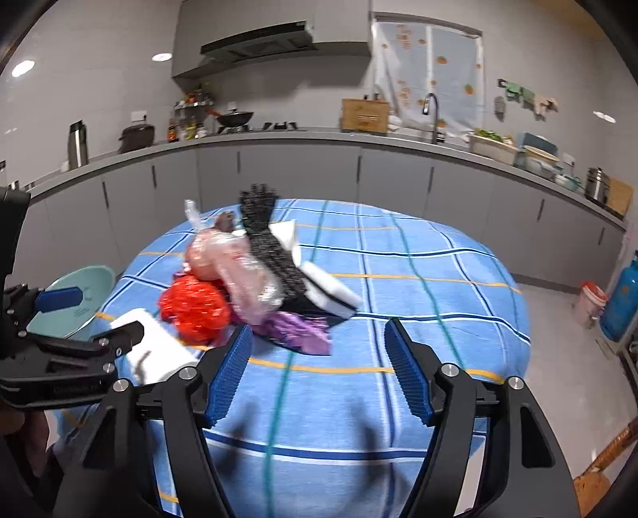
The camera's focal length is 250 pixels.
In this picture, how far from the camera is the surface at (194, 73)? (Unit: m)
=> 1.60 meters
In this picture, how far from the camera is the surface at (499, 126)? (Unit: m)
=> 1.35 meters
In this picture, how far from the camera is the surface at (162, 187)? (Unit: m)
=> 1.41 meters
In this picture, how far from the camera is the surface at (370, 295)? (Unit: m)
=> 0.29 meters
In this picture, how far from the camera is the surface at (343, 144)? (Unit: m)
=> 1.33 meters
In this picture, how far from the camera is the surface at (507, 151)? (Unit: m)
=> 1.08 meters
